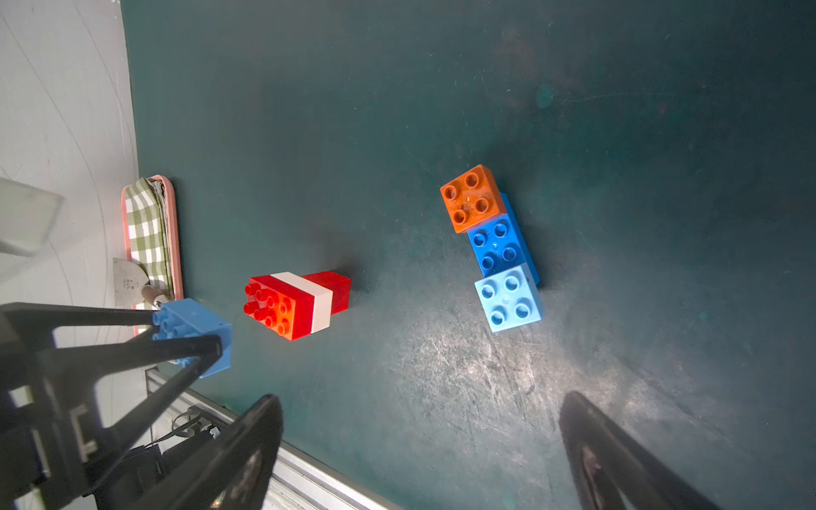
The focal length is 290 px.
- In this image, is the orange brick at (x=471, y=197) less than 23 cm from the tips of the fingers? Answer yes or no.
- yes
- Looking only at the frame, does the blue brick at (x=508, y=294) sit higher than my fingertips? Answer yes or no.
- yes
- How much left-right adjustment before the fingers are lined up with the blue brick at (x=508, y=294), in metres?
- right: 0.059 m
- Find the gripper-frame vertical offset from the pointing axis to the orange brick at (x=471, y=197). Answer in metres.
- up: 0.034 m
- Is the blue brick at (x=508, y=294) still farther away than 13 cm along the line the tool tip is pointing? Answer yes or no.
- no
